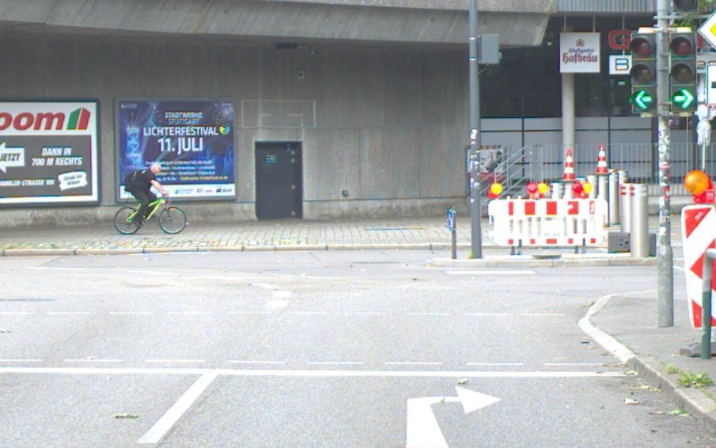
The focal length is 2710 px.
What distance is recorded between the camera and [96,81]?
70509mm

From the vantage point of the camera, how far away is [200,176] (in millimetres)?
72271

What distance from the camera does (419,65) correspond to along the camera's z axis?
76557 millimetres

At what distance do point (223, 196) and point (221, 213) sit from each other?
454mm

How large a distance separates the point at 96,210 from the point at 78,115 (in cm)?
252

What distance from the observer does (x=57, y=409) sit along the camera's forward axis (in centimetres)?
1839

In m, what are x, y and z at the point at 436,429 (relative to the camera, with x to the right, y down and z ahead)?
(0.50, 1.31, 17.37)

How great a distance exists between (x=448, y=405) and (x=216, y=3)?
49090mm

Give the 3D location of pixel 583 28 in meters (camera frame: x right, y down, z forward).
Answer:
(6.53, -5.60, 78.42)

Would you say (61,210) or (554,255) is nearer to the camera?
(554,255)

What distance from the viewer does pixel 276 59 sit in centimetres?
7380

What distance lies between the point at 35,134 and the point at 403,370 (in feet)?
156

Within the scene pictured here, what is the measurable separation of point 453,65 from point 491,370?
180 feet

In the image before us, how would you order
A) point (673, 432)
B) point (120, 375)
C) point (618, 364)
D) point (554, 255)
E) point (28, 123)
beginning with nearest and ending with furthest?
point (673, 432) → point (120, 375) → point (618, 364) → point (554, 255) → point (28, 123)

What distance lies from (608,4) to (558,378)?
52.3 metres

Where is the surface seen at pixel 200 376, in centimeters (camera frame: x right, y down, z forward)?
(-127, 122, 2188)

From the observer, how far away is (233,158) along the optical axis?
72865mm

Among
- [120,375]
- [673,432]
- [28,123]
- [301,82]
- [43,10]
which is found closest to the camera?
[673,432]

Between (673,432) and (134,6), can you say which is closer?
(673,432)

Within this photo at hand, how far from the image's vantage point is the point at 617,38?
247 feet

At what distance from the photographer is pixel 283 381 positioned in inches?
835

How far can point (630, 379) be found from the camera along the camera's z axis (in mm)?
21802

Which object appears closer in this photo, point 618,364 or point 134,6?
point 618,364
